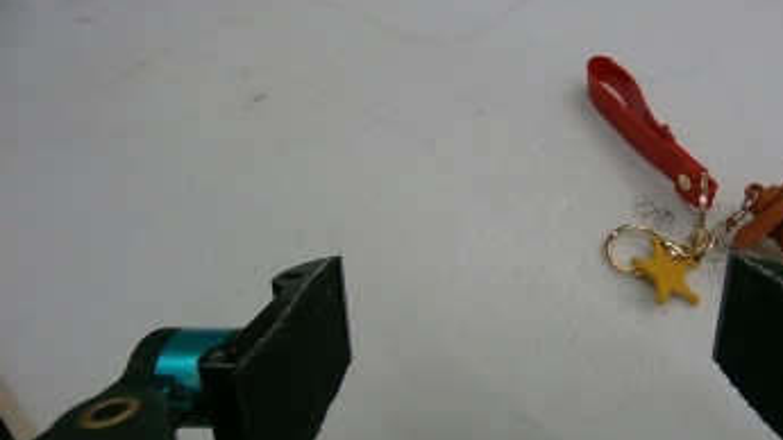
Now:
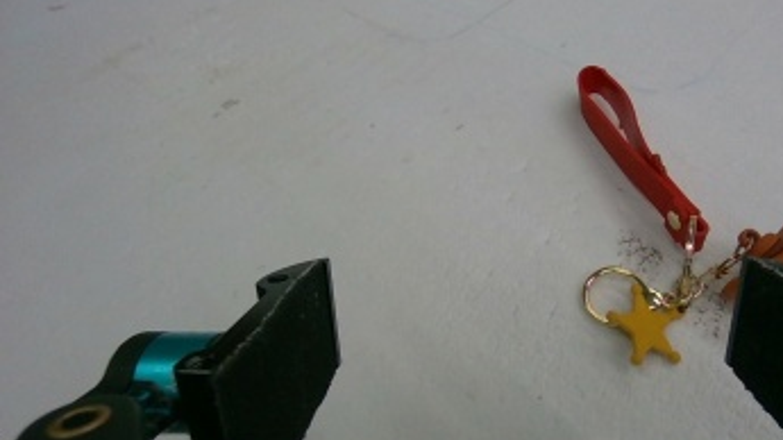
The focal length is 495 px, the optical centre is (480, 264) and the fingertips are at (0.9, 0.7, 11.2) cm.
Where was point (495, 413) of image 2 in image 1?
[533, 353]
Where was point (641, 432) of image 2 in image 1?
[669, 363]
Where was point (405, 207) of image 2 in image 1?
[433, 181]
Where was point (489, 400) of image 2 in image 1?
[524, 342]
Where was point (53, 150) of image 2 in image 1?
[91, 142]
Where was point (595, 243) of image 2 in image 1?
[613, 207]
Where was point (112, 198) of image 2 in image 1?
[151, 182]
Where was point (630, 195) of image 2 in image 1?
[640, 166]
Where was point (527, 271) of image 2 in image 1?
[552, 231]
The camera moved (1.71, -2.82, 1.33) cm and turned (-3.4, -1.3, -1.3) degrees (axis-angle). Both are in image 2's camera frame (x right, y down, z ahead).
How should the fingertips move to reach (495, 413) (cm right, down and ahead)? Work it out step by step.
In image 1: (533, 353)
Lens distortion: small
Corrected for the turn = (533, 353) rotated by (3.4, 1.3, 1.3) degrees = (542, 324)
Shift in y = 324 − 413 = -89 px
Pixels from centre = 324 − 264 = 60 px
Depth = (focal length × move down − pixels from centre × move ahead) / shift = (495 × (-2.82) − 60 × 1.33) / (-89) = (-1395.9 − 79.8) / (-89) = -1475.7 / (-89) = 16.6 cm
Right of the camera = (x − centre x) × depth / focal length = (495 − 480) × 16.6 / 495 = 0.5 cm
Down from the camera = (y − centre y) × depth / focal length = (413 − 264) × 16.6 / 495 = 5.0 cm
From the fingertips = (right, down, depth) − fingertips = (0.5, 5.0, 16.6) − (0.9, 0.7, 11.2) = (-0.4, 4.3, 5.4) cm
Is that point where the fingertips would close? no
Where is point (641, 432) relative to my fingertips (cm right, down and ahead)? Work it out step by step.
In image 1: (669, 363)
Lens distortion: small
Corrected for the turn = (669, 363) rotated by (3.4, 1.3, 1.3) degrees = (678, 338)
Shift in y = 338 − 432 = -94 px
Pixels from centre = 338 − 264 = 74 px
Depth = (focal length × move down − pixels from centre × move ahead) / shift = (495 × (-2.82) − 74 × 1.33) / (-94) = (-1395.9 − 98.42) / (-94) = -1494.32 / (-94) = 15.9 cm
Right of the camera = (x − centre x) × depth / focal length = (641 − 480) × 15.9 / 495 = 5.2 cm
Down from the camera = (y − centre y) × depth / focal length = (432 − 264) × 15.9 / 495 = 5.4 cm
From the fingertips = (right, down, depth) − fingertips = (5.2, 5.4, 15.9) − (0.9, 0.7, 11.2) = (4.3, 4.7, 4.7) cm
Is that point where the fingertips would close? no
